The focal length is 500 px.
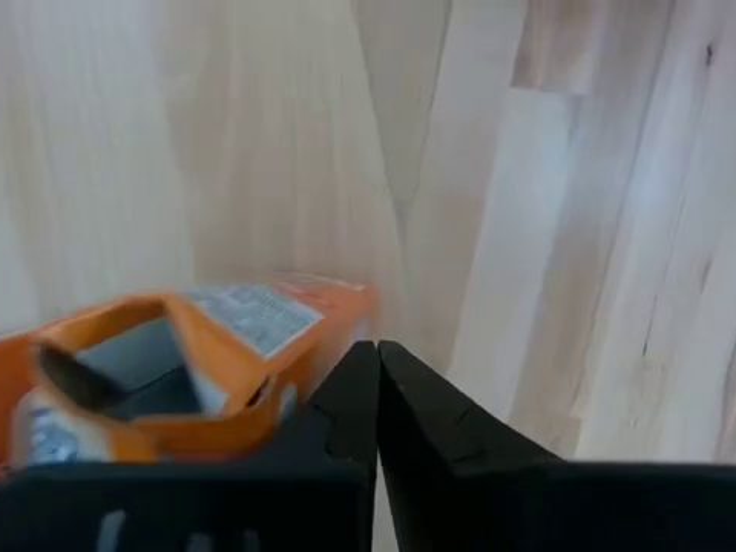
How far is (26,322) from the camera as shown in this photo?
0.674 ft

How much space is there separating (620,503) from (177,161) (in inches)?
7.46

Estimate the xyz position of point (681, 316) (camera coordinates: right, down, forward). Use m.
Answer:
(0.181, 0.024, 0.302)

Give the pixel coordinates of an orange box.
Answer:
(170, 376)

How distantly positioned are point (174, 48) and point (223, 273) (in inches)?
3.48

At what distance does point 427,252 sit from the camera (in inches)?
12.56

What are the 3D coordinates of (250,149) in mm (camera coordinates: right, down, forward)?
(-44, -47, 184)

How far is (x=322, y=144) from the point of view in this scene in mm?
179

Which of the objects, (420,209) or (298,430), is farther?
(420,209)

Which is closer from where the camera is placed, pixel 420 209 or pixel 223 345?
pixel 223 345

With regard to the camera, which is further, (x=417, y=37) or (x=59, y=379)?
(x=417, y=37)

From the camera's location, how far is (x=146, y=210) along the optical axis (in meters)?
0.193

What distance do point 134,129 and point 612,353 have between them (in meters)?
0.287

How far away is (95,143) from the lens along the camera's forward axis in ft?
0.636

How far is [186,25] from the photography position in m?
0.183

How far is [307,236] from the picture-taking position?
18.4cm

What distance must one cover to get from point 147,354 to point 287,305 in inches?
1.38

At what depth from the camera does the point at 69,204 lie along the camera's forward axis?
0.198 metres
